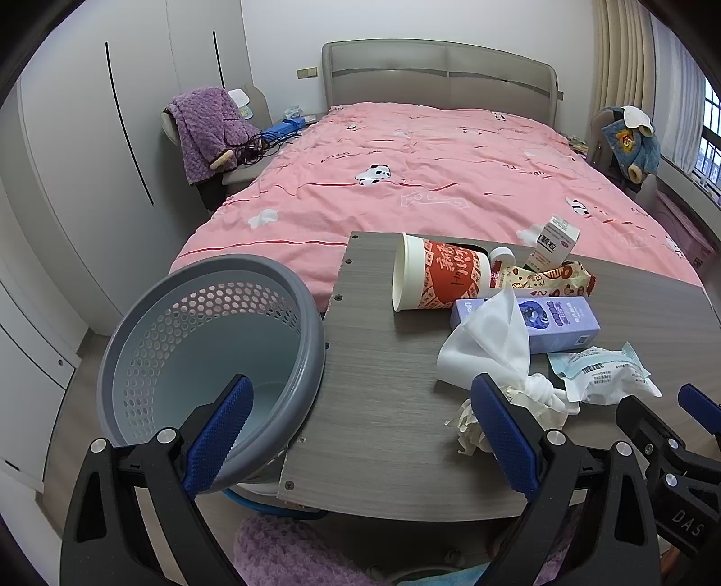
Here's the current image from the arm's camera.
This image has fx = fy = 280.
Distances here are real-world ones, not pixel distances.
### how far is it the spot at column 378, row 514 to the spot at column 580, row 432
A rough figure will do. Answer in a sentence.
Going straight from the spot at column 378, row 514 to the spot at column 580, row 432 covers 18 cm.

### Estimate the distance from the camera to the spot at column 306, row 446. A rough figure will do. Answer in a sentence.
The z-distance from the camera to the spot at column 306, row 446 is 19 cm.

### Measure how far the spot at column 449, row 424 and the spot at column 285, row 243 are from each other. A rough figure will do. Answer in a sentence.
The spot at column 449, row 424 and the spot at column 285, row 243 are 42 cm apart.

